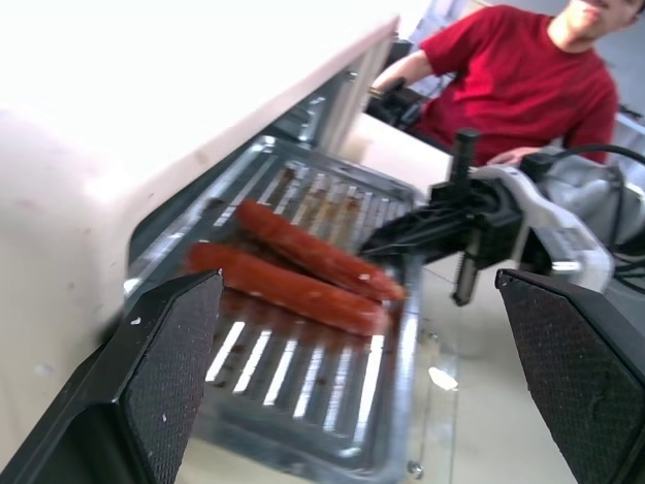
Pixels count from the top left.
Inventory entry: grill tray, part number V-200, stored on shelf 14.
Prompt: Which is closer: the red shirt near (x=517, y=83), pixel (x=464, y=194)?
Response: pixel (x=464, y=194)

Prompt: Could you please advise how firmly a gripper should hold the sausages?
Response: Gently, without squashing them

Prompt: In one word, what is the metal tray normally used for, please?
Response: Cooking

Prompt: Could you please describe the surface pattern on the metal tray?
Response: Parallel raised ridges

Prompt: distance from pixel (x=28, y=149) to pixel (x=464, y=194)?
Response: approx. 24.5 centimetres

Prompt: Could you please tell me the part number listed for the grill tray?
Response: The grill tray's part number is V-200.

